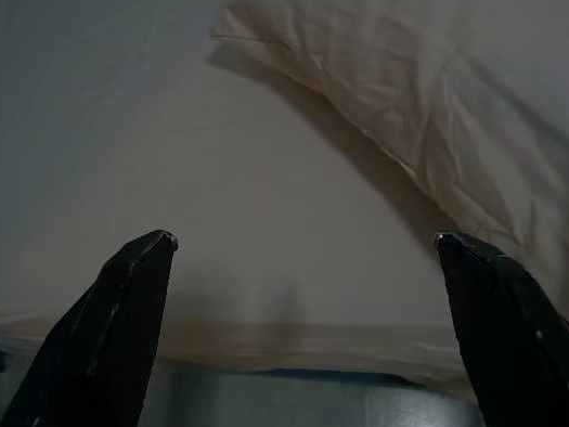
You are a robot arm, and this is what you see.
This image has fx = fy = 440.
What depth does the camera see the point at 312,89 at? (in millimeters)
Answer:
It's about 354mm away.
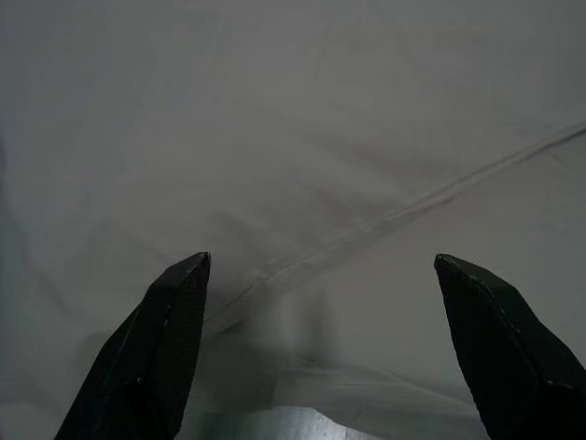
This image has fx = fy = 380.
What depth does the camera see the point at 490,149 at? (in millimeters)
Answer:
It's about 302mm away.
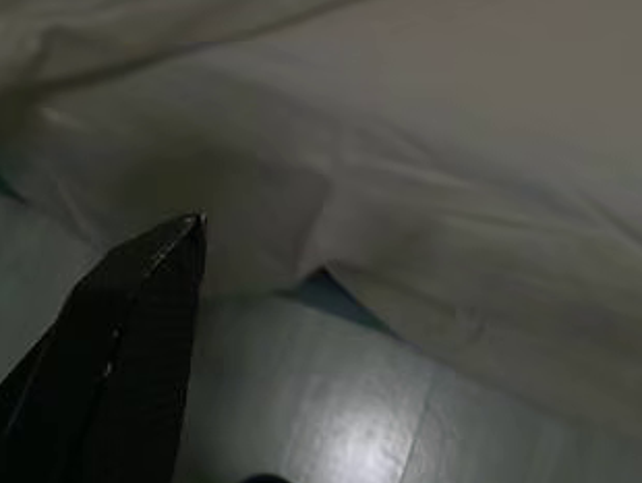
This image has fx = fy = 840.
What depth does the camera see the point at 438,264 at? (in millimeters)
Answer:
It's about 333mm away.
